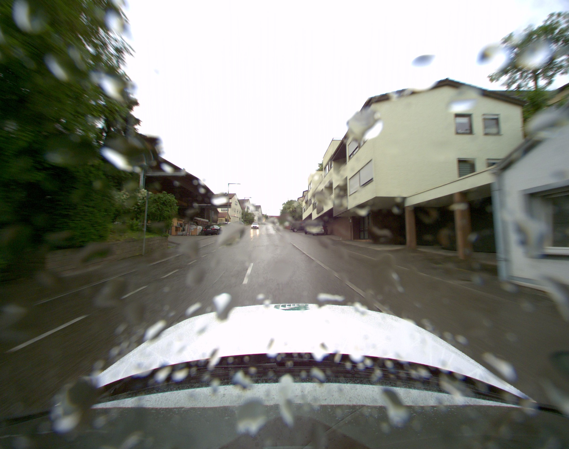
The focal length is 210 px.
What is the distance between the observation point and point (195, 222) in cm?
3436

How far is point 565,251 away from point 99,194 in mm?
12220

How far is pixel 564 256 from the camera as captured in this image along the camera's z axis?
381 cm

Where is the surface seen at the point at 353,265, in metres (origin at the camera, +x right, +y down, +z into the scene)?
(2.34, 1.50, 7.67)

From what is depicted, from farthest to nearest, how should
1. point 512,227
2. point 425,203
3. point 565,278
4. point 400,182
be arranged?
point 400,182
point 425,203
point 512,227
point 565,278

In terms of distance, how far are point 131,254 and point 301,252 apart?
8209mm

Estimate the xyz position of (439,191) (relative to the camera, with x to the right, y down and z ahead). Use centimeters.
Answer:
(667, -141, 942)

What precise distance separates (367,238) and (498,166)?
45.8 ft

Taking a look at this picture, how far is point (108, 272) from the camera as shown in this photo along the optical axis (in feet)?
23.4

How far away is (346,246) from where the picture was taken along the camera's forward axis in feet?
45.3

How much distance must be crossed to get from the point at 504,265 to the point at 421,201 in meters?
6.26

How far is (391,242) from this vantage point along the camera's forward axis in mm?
15935

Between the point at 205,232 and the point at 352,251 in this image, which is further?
the point at 205,232

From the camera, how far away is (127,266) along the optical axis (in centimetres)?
819

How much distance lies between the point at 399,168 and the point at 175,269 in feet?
39.6

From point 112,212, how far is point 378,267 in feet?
33.2

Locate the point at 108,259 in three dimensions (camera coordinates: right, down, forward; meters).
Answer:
(-7.10, 1.41, 8.41)

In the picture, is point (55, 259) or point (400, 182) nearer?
point (55, 259)

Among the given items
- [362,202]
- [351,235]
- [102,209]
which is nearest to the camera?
[102,209]

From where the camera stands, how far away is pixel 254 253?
11.7 metres

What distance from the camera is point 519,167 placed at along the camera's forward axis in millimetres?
4599

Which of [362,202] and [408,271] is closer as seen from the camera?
[408,271]

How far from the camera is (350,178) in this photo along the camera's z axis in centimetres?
1586
